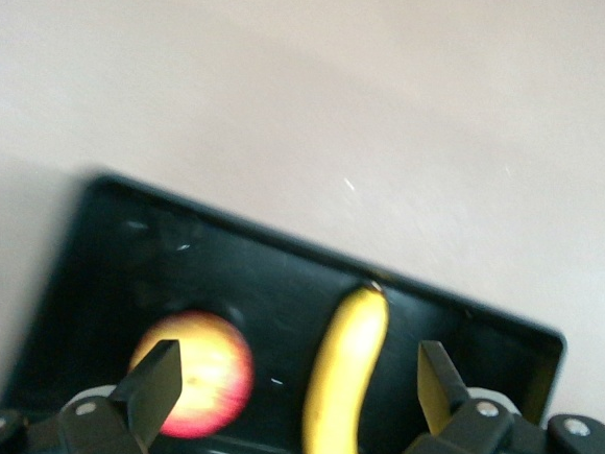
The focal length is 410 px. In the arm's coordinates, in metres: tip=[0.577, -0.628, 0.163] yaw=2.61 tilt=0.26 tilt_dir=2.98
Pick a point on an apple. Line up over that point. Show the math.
Apple: at (216, 358)
Spot straight below the gripper: (263, 291)
Gap right in the image ≈ -0.036 m
Gap up in the image ≈ -0.028 m
Image right, in the arm's axes = (cos(yaw), sin(yaw)) = (cos(2.61), sin(2.61)) = (-0.862, 0.507)
Image up, in the arm's axes = (-sin(yaw), cos(yaw)) = (-0.507, -0.862)
Move = gap right × image right + gap up × image up = -0.036 × (-0.862, 0.507) + (-0.028) × (-0.507, -0.862) = (0.045, 0.006) m
New position = tip + move = (0.577, -0.628) + (0.045, 0.006) = (0.622, -0.622) m
Length of the move = √(0.045² + 0.006²) = 0.045 m
Lined up already (within 0.02 m)? 0.045 ≥ 0.02, so no
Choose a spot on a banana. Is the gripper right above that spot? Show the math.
Banana: at (351, 347)
Spot straight below the gripper: (263, 291)
Gap right in the image ≈ 0.065 m
Gap up in the image ≈ -0.043 m
Image right, in the arm's axes = (cos(yaw), sin(yaw)) = (cos(2.61), sin(2.61)) = (-0.862, 0.507)
Image up, in the arm's axes = (-sin(yaw), cos(yaw)) = (-0.507, -0.862)
Move = gap right × image right + gap up × image up = 0.065 × (-0.862, 0.507) + (-0.043) × (-0.507, -0.862) = (-0.034, 0.070) m
New position = tip + move = (0.577, -0.628) + (-0.034, 0.070) = (0.543, -0.558) m
Length of the move = √((-0.034)² + 0.070²) = 0.078 m
Lined up (within 0.02 m)? 0.078 ≥ 0.02, so no
